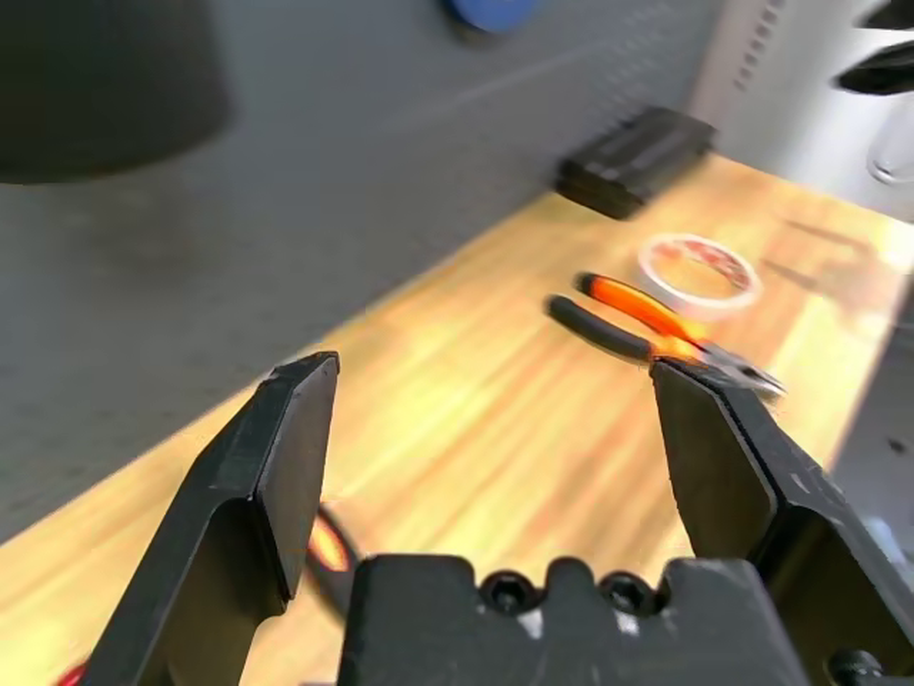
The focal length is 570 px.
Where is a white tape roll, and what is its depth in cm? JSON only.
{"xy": [690, 246], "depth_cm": 46.2}
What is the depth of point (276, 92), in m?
0.258
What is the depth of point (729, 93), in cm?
92.8
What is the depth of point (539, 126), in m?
0.448
